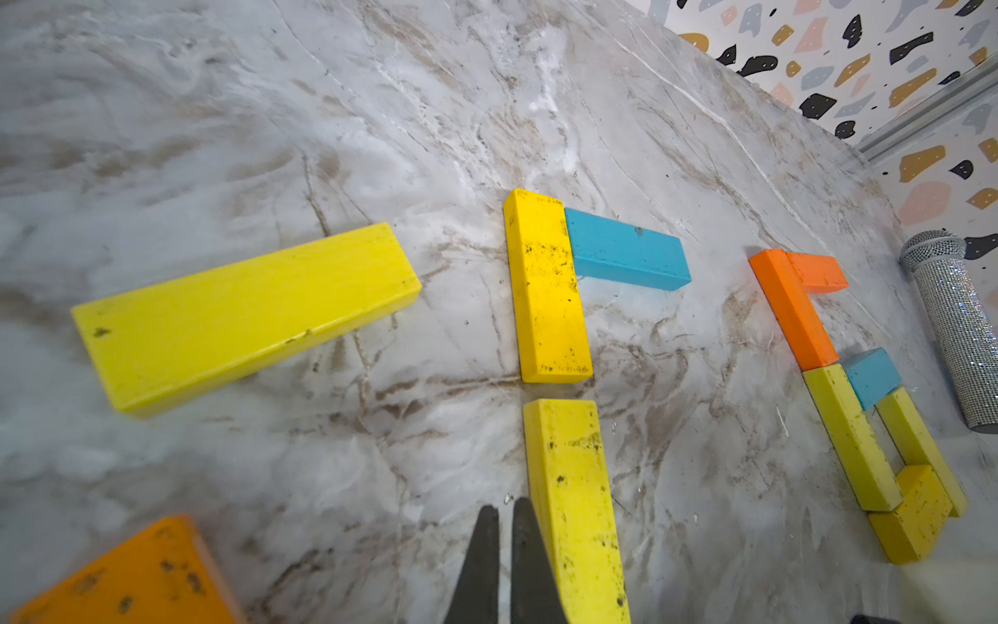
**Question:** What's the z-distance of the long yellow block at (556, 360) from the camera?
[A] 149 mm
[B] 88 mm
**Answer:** [A]

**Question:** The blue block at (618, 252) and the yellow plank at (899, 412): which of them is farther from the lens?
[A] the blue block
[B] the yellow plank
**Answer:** [B]

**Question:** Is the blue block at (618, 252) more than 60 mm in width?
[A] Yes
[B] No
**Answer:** [B]

